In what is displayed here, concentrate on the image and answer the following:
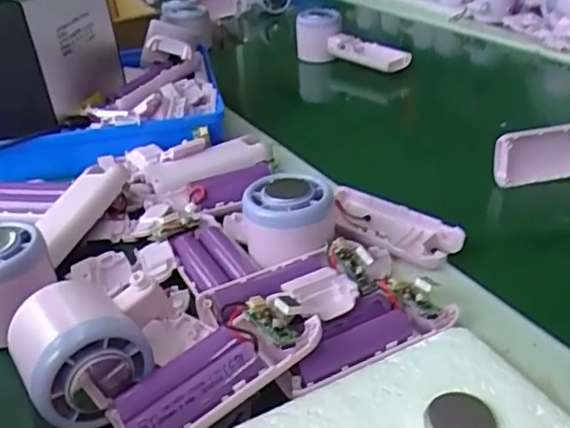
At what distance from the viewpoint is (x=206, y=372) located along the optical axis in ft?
0.922

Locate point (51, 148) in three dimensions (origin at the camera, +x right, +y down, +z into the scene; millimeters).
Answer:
(-197, -55, 519)

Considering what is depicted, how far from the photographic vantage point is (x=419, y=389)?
286mm

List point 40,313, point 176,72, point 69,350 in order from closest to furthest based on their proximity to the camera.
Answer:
point 69,350 < point 40,313 < point 176,72

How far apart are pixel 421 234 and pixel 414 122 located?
0.840m

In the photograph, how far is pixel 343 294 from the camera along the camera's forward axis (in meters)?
0.332

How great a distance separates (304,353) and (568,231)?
31.0cm

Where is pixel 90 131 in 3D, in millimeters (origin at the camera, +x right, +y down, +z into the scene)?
(-161, -68, 507)

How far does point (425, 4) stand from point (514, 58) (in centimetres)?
17.7

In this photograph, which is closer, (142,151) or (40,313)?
(40,313)

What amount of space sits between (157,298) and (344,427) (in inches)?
4.36

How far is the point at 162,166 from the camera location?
1.620ft

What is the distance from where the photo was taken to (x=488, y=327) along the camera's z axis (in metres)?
0.334

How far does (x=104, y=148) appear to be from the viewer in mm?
510

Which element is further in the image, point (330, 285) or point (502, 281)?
point (502, 281)

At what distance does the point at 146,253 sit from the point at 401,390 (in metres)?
0.189

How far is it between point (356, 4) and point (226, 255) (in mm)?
857

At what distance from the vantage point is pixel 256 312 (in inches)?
11.98

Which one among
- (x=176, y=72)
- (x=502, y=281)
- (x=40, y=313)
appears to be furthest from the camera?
(x=176, y=72)

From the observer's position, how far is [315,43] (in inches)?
30.57

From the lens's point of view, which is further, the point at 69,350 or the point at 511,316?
the point at 511,316

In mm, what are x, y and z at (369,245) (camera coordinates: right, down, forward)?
(56, 20, 403)

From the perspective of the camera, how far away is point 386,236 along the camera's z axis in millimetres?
406
